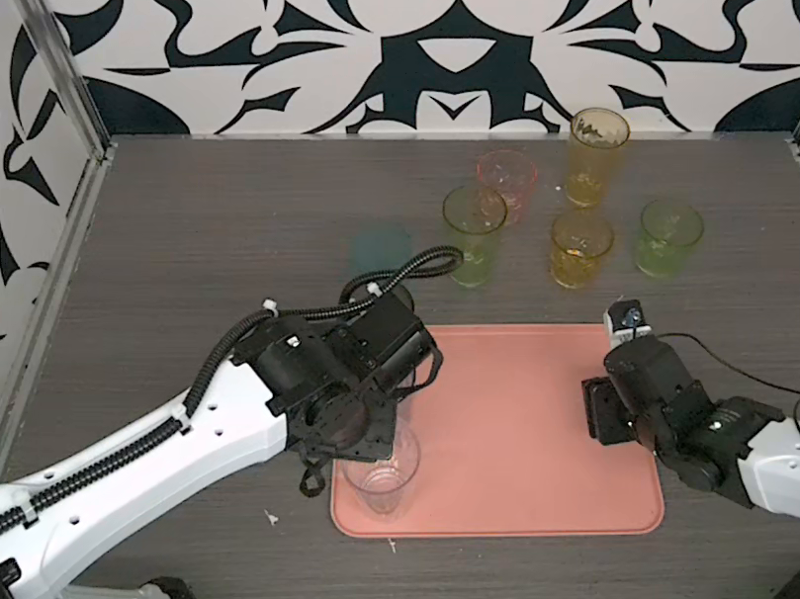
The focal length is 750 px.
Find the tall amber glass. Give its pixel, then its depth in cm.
(594, 157), 111.8 cm
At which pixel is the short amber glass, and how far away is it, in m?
(577, 247), 1.078 m
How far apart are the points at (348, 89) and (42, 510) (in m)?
0.89
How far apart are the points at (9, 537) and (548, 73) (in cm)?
98.8
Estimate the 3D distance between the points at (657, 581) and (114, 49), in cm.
103.5
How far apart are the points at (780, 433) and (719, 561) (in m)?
0.31
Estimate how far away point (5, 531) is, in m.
0.41
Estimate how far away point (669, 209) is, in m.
1.05
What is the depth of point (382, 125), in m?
1.26
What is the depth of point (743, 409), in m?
0.65
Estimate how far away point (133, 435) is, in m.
0.47
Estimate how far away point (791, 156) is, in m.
1.24
